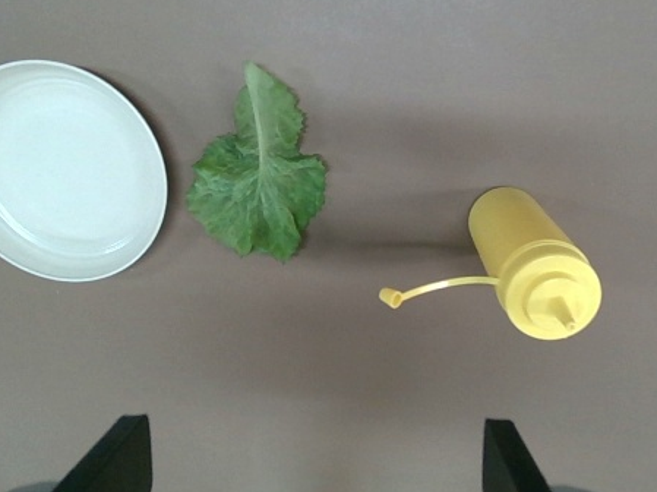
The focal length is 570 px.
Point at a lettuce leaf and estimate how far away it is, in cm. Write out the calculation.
Position in the image: (258, 191)
Edges: (228, 245), (297, 108)
Size in the image = √((297 - 228)² + (245 - 108)²) = 153 px
True size ≈ 14.0 cm
Distance from the camera = focal length · true size / size in the image = 570 · 14.0 / 153 = 52.2 cm
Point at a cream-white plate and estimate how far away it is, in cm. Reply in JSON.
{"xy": [53, 158], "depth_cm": 50.9}
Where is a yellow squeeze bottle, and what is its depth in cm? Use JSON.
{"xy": [547, 283], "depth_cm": 35.2}
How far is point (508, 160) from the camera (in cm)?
49.9
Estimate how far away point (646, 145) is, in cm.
49.0
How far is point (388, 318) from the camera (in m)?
0.554
